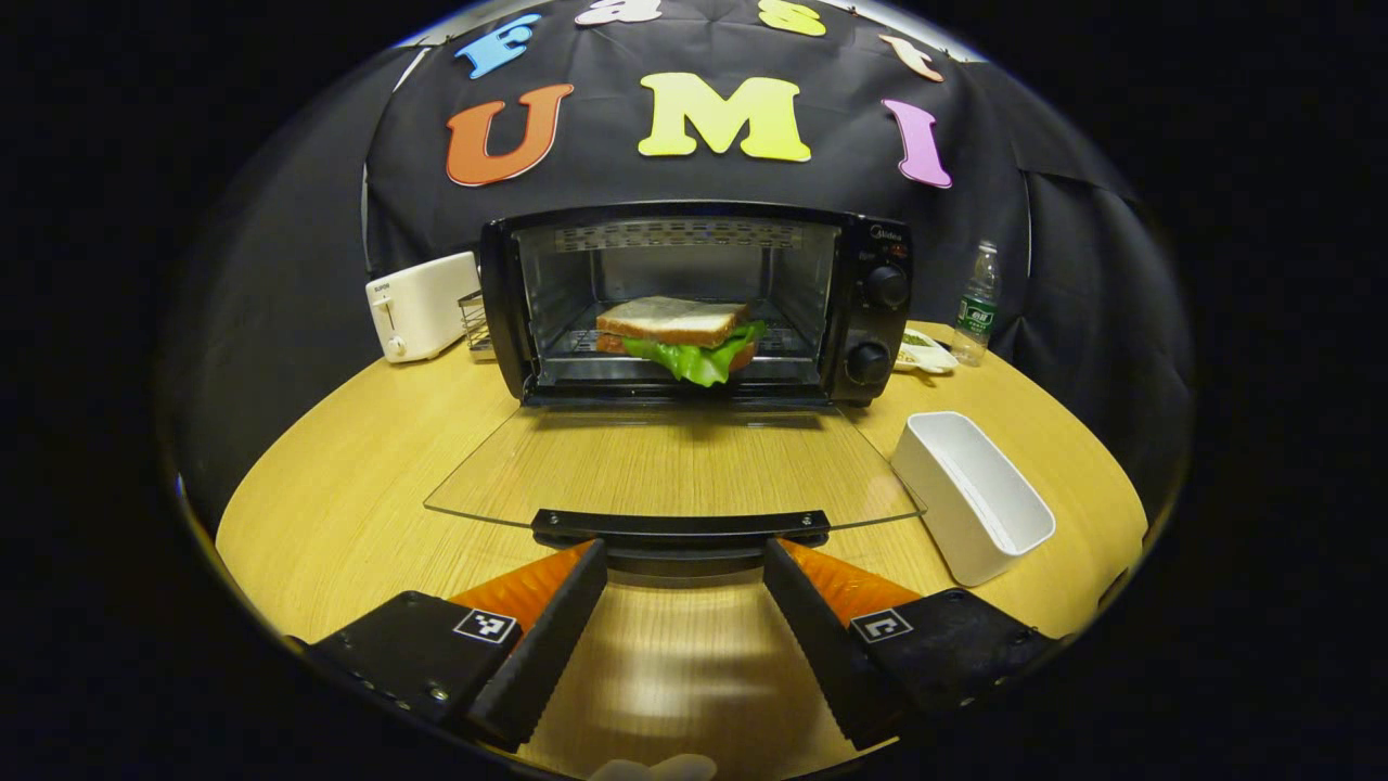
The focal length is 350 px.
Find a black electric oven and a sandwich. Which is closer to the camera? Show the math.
Black electric oven: pixel (811, 264), depth ≈ 27.1 cm
Sandwich: pixel (691, 334), depth ≈ 24.5 cm
Comparison: 24.5 < 27.1
Closer: sandwich
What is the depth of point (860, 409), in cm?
30.6
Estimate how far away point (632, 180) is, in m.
0.501
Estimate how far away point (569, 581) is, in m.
0.100
